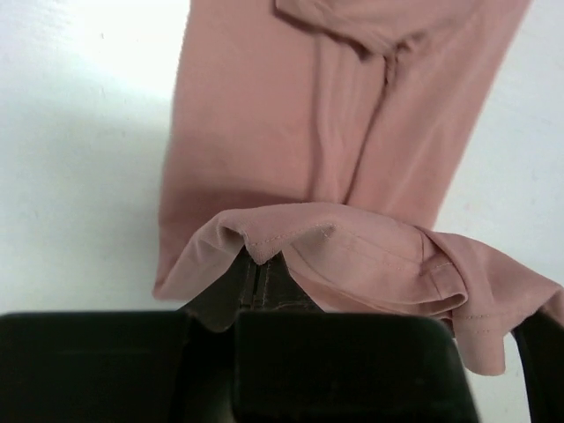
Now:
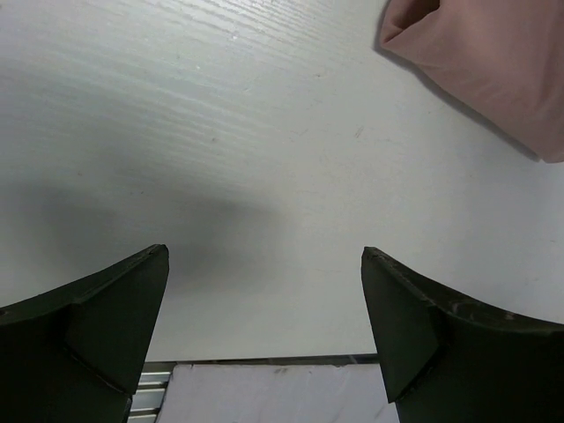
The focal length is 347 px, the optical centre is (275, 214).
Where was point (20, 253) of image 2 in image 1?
out of view
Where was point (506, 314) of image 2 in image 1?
on the gripper
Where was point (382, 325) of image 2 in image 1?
on the gripper
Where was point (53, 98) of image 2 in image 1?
out of view
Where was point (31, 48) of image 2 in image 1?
out of view
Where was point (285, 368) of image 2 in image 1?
out of view
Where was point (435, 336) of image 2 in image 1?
on the gripper
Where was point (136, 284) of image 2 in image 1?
on the gripper
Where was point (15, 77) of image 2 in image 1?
out of view
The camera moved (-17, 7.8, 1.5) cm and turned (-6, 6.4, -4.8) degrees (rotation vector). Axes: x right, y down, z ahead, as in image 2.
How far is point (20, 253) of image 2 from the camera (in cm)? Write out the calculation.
Same point in image 1: out of view, so can't triangulate
Estimated depth ≈ 19.0 cm
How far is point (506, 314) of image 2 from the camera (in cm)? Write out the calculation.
Same point in image 1: it moves with the camera, so can't triangulate
Estimated depth ≈ 7.5 cm
